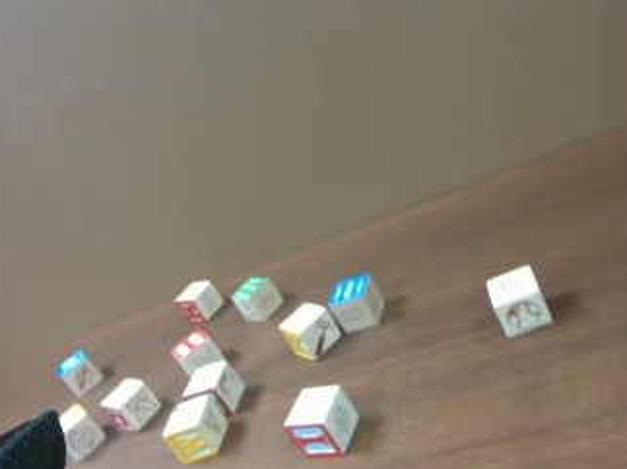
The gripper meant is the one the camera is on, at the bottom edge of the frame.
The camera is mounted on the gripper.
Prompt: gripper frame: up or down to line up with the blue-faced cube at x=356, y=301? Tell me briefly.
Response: Move the gripper down.

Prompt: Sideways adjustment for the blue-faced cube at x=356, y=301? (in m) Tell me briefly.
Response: Looks like 0.012 m to the left.

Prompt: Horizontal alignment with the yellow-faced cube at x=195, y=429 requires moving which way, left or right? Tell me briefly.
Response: That's left.

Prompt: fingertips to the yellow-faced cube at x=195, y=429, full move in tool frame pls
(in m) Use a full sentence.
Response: Shift 0.119 m to the left, 0.232 m down and 0.254 m forward.

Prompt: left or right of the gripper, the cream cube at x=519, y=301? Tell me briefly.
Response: Right!

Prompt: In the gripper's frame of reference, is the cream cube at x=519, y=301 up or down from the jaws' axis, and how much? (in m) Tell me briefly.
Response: The gripper should go 0.133 m down.

